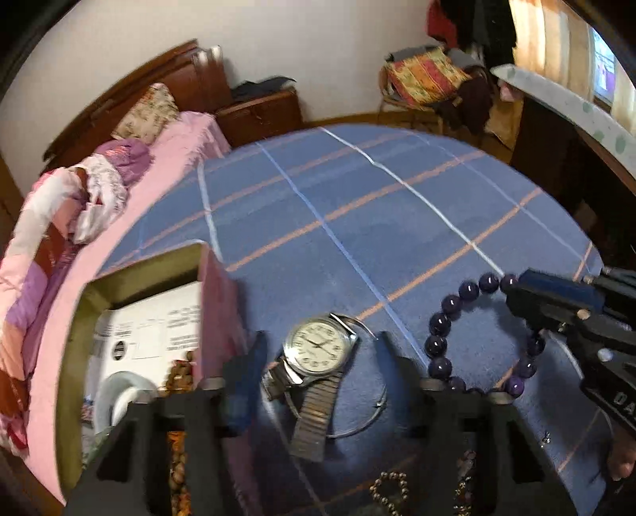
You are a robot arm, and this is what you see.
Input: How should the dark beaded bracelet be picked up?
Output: Grip it gently by a bead and lift slowly so the string holding it together isn't strained.
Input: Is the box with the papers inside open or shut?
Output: Open at the top
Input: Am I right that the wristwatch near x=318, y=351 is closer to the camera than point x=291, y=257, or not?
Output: Yes
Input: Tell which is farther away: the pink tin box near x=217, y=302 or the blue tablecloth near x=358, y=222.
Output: The blue tablecloth
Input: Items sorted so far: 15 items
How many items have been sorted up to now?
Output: So far, 15 items have been sorted.
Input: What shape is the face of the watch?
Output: The watch face is round.
